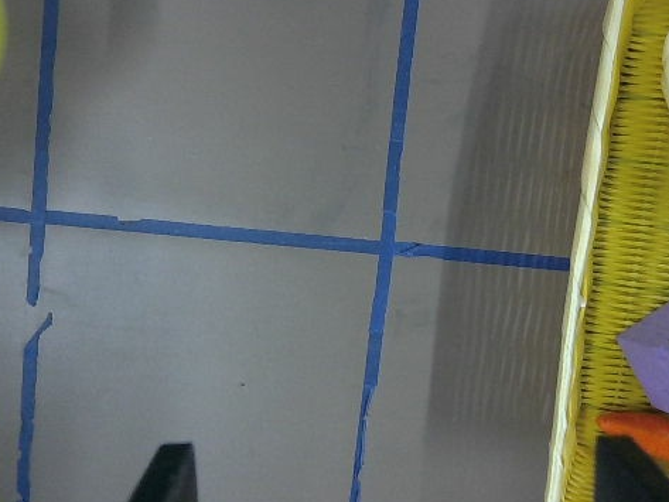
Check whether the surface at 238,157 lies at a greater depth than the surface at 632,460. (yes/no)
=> Yes.
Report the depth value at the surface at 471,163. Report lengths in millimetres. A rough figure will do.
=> Approximately 459mm.
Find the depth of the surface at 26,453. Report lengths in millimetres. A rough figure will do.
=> Approximately 487mm.
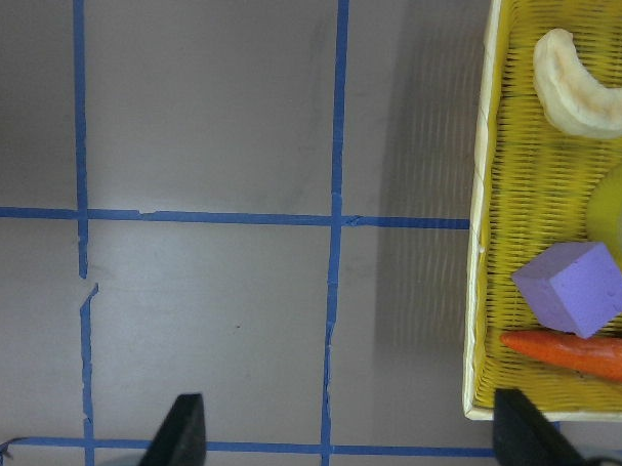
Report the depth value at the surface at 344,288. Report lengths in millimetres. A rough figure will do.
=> Approximately 469mm.
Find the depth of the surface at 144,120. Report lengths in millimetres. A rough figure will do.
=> Approximately 446mm.
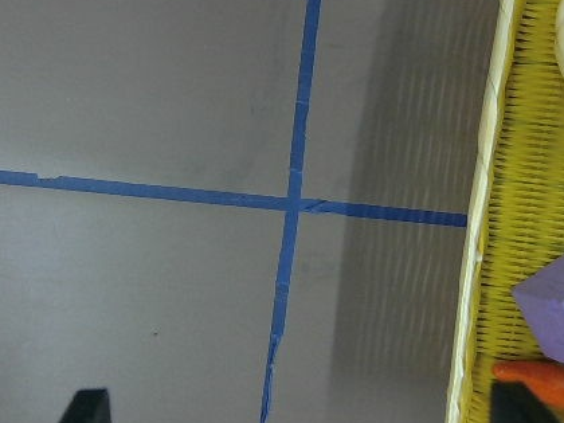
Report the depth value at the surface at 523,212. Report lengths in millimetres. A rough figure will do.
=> Approximately 476mm.
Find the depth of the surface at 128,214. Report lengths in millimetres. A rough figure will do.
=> Approximately 459mm.
